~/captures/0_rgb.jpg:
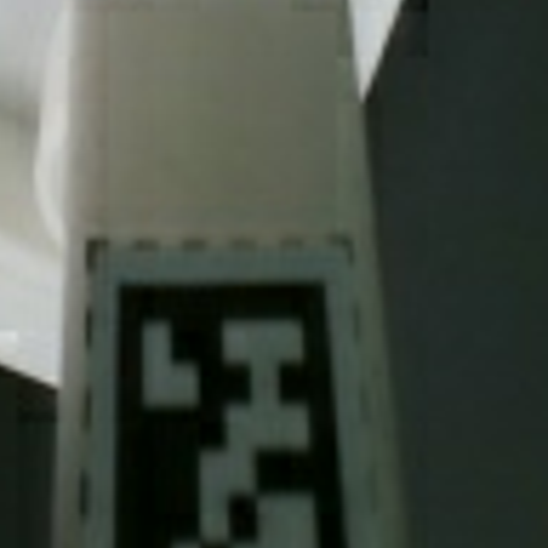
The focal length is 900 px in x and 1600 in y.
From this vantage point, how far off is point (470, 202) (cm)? 26.5 centimetres
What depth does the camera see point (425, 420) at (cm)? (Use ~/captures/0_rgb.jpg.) 30.4 centimetres
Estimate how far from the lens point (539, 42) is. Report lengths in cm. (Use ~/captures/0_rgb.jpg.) 24.2 centimetres
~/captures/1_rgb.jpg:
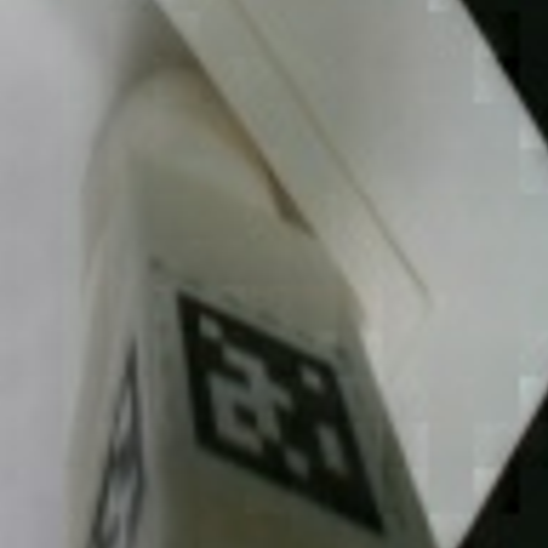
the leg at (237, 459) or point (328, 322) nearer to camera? the leg at (237, 459)
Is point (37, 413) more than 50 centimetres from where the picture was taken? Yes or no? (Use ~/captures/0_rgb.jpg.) no
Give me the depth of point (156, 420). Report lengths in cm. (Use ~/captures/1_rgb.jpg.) 8.5 centimetres
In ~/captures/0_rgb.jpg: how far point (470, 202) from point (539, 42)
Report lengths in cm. 3.4 centimetres
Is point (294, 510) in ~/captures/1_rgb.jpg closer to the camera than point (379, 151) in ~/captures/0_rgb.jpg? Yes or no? yes
